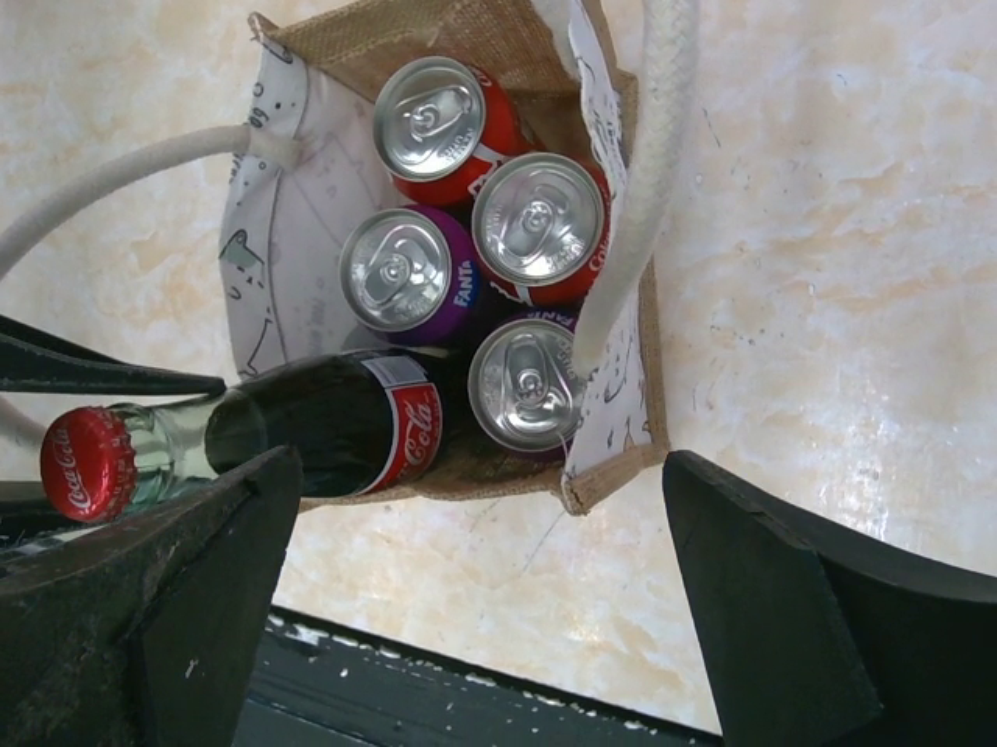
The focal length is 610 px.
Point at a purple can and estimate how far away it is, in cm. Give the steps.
Pixel: (524, 388)
Edges: (527, 313), (527, 456)
Size in the image = 456 - 313 = 143 px
Physical size ≈ 5.9 cm
Distance from the camera = focal length * physical size / size in the image = 610 * 5.9 / 143 = 25.2 cm
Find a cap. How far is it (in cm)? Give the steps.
Pixel: (88, 455)
Edges: (88, 408), (88, 520)
Size in the image = 520 - 408 = 112 px
Physical size ≈ 2.7 cm
Distance from the camera = focal length * physical size / size in the image = 610 * 2.7 / 112 = 14.7 cm
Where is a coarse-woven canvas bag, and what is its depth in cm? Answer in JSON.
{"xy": [327, 66], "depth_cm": 26.8}
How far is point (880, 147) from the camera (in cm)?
30.7
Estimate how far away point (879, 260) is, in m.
0.307
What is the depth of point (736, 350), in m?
0.330
